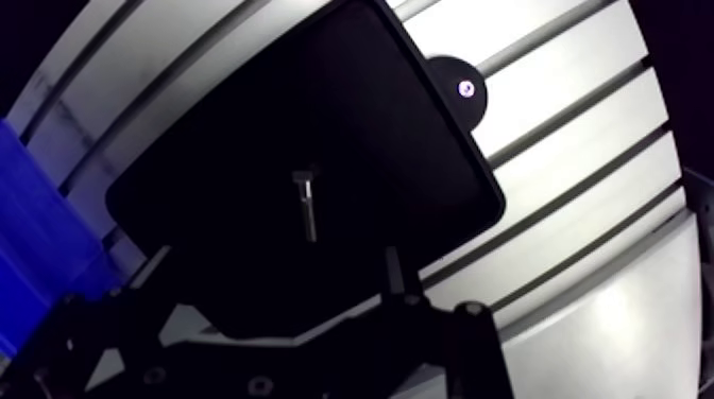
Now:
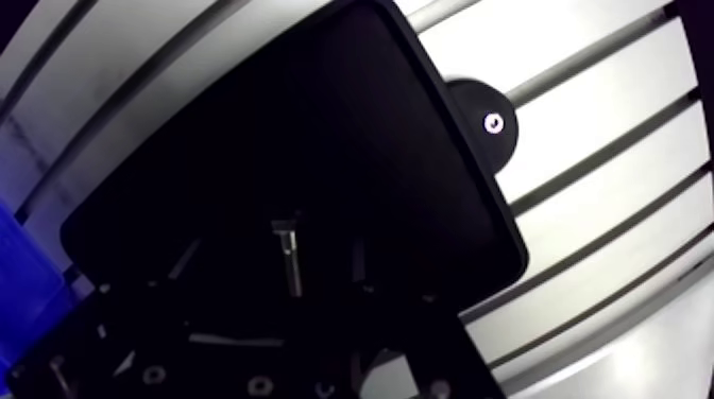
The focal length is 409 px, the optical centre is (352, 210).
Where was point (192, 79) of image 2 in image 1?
[224, 63]
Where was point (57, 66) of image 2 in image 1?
[105, 56]
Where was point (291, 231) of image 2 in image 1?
[307, 181]
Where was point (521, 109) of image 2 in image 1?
[489, 79]
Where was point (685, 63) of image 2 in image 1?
[635, 34]
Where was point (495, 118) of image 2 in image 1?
[467, 84]
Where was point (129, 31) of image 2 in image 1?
[170, 26]
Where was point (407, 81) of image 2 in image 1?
[395, 59]
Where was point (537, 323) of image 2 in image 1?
[522, 269]
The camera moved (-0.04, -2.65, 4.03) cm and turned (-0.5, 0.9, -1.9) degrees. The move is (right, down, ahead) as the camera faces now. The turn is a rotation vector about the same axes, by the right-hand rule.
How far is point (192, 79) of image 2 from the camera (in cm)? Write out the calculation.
In image 1: (224, 63)
Lens distortion: too large to triangulate
Depth by eye: about 16.0 cm
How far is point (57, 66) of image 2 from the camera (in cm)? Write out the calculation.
In image 1: (105, 56)
Lens distortion: too large to triangulate
Depth by eye: about 15.3 cm
